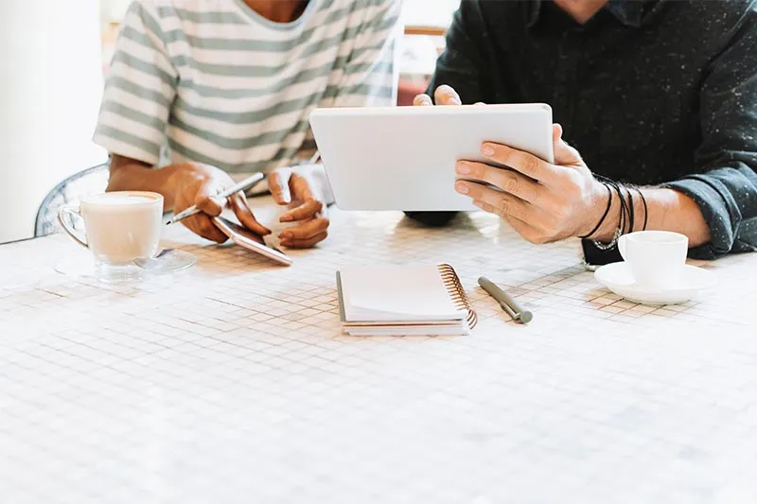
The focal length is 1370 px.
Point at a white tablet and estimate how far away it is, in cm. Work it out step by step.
Position in the image: (418, 149)
Edges: (324, 165), (551, 129)
Size in pixels = sqrt((551 - 324)**2 + (165 - 129)**2) = 230 px
Real size ~ 22.5 cm
Depth = focal length * real size / size in pixels = 1370 * 22.5 / 230 = 134.0 cm
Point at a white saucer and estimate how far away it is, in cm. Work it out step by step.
Position in the image: (654, 295)
Edges: (596, 280), (716, 283)
Size in pixels = sqrt((716 - 596)**2 + (283 - 280)**2) = 120 px
Real size ~ 11.3 cm
Depth = focal length * real size / size in pixels = 1370 * 11.3 / 120 = 129.0 cm
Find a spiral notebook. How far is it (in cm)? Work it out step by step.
Position in the image: (403, 302)
Edges: (339, 297), (472, 309)
Size in pixels = sqrt((472 - 339)**2 + (309 - 297)**2) = 134 px
Real size ~ 12.1 cm
Depth = focal length * real size / size in pixels = 1370 * 12.1 / 134 = 123.7 cm
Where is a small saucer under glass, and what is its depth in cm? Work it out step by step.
Position in the image: (124, 271)
Edges: (56, 269), (196, 260)
Size in pixels = sqrt((196 - 56)**2 + (269 - 260)**2) = 140 px
Real size ~ 14.4 cm
Depth = focal length * real size / size in pixels = 1370 * 14.4 / 140 = 140.9 cm
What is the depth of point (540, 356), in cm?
114.3
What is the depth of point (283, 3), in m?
1.79
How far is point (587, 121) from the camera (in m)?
1.70
